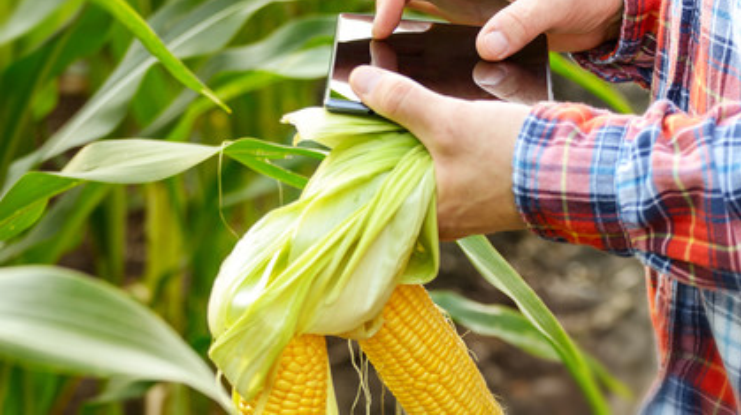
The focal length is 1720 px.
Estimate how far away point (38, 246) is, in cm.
129.5
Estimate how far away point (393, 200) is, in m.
0.960
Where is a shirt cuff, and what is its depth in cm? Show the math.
Location: (570, 175)
Edges: (552, 103), (588, 244)
Size in pixels = sqrt((588 - 552)^2 + (244 - 103)^2) = 146 px
Actual size: about 8.0 cm
Depth = focal length * actual size / size in pixels = 1720 * 8.0 / 146 = 94.2 cm
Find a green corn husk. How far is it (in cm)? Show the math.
Location: (328, 246)
Edges: (225, 373), (416, 140)
Size in pixels = sqrt((416 - 225)^2 + (373 - 140)^2) = 301 px
Actual size: about 16.9 cm
Depth = focal length * actual size / size in pixels = 1720 * 16.9 / 301 = 96.6 cm
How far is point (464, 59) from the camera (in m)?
1.052
